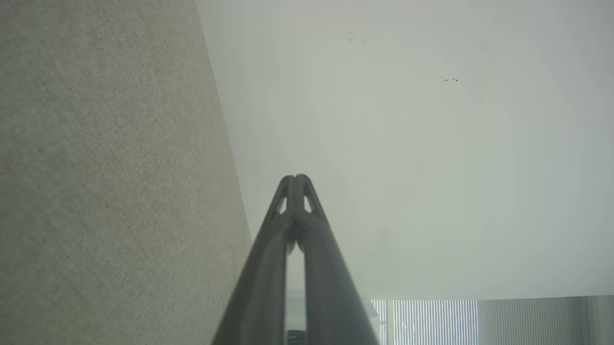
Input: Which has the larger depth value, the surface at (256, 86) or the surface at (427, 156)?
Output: surface at (427, 156)
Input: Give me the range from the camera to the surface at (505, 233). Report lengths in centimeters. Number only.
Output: 87.4
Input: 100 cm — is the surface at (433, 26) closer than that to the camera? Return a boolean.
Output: True
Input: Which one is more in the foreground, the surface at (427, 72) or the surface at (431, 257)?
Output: surface at (427, 72)
